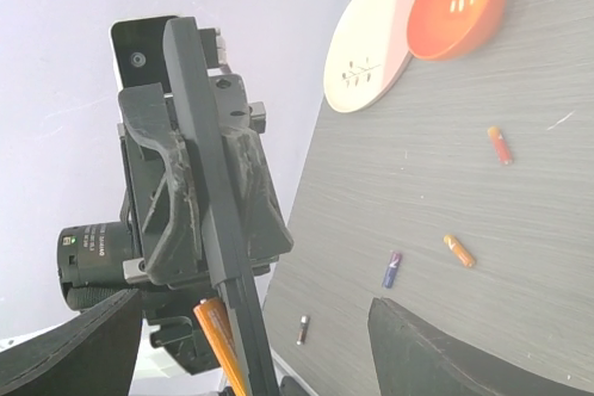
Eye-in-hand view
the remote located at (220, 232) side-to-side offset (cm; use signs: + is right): -1.1
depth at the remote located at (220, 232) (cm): 14.8
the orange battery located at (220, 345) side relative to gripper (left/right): left
